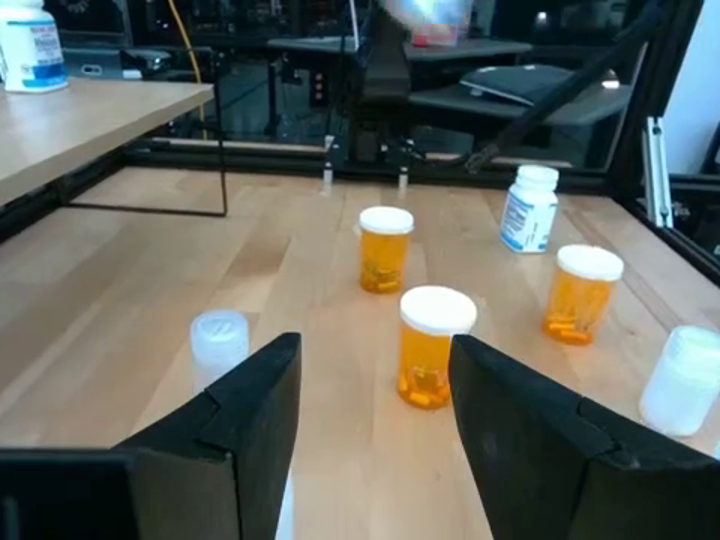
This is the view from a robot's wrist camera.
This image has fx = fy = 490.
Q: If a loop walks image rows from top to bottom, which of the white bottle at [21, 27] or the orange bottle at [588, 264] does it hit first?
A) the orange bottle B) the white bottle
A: B
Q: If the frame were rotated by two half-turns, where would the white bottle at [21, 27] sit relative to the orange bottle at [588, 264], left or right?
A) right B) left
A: B
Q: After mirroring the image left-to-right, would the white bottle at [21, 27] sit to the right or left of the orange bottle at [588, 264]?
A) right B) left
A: A
